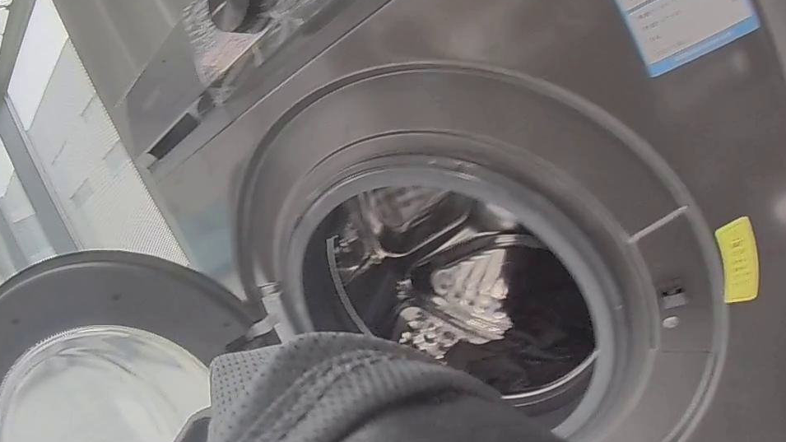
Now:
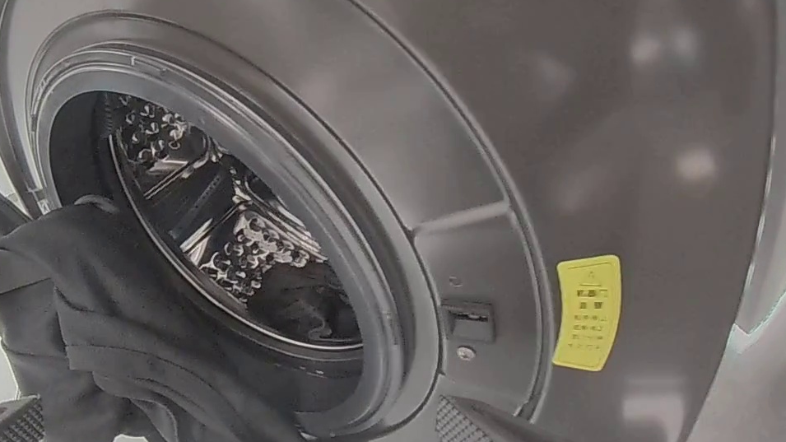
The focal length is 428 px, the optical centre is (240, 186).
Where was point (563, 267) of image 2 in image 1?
[718, 232]
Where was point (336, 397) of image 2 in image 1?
[557, 420]
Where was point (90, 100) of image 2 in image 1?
[349, 201]
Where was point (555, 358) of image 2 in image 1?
[726, 298]
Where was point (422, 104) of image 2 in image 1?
[632, 160]
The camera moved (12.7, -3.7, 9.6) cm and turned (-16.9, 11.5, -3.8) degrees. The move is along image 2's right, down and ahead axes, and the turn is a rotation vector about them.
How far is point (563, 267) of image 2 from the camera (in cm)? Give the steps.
Match in image 1: (718, 232)
Lens distortion: too large to triangulate
Depth ≈ 11.4 cm
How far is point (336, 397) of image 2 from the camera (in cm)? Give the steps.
Match in image 1: (557, 420)
Lens distortion: too large to triangulate
Depth ≈ 29.5 cm
